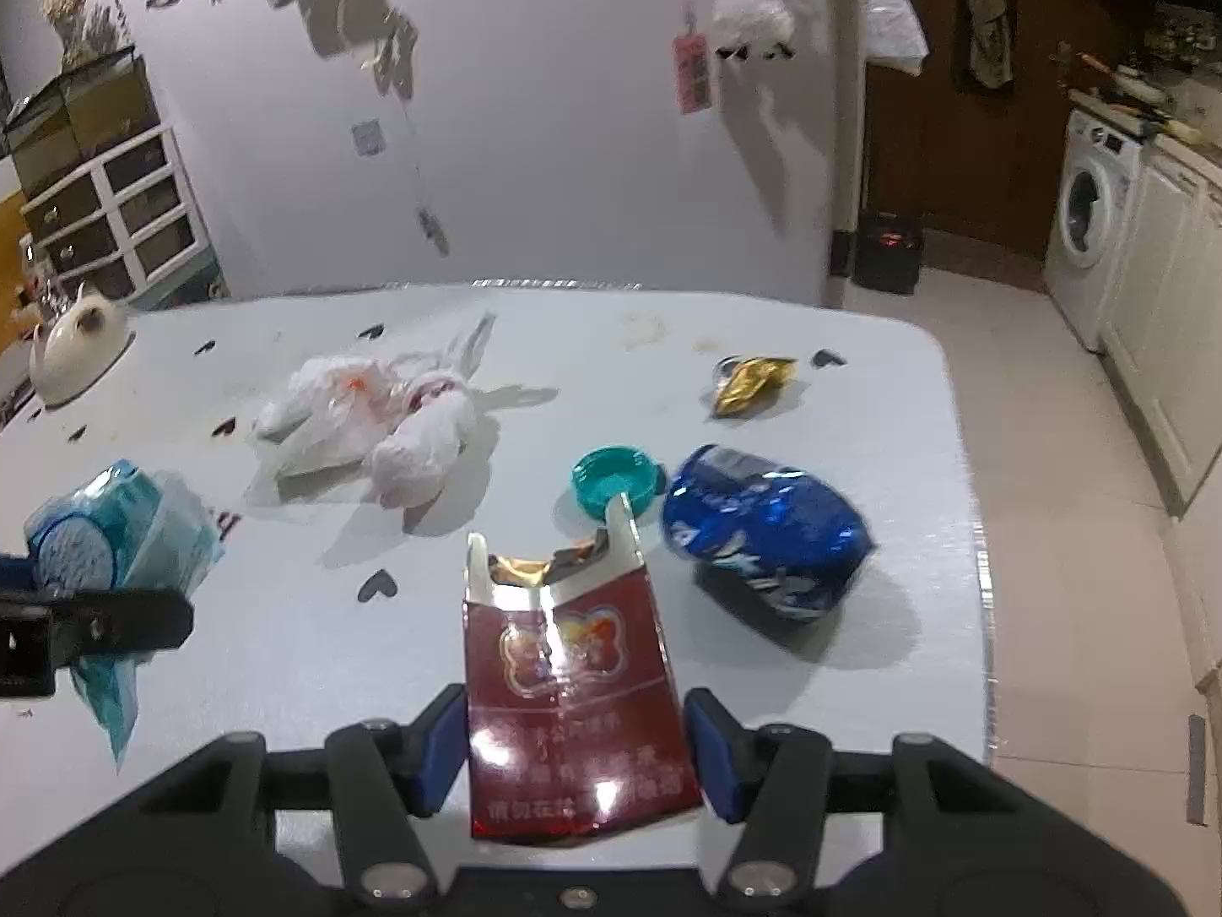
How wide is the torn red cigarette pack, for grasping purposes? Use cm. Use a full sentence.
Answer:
For the torn red cigarette pack, the width is 4.3 centimeters.
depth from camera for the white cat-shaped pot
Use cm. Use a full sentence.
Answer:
In camera coordinates, the white cat-shaped pot has a depth of 61.4 centimeters.
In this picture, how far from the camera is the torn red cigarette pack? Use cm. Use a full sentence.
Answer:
Seen from the camera, the torn red cigarette pack lies at a depth of 13.2 centimeters.
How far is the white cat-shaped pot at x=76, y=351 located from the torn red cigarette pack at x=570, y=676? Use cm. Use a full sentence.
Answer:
The actual distance between the white cat-shaped pot and the torn red cigarette pack is close to 88.7 centimeters.
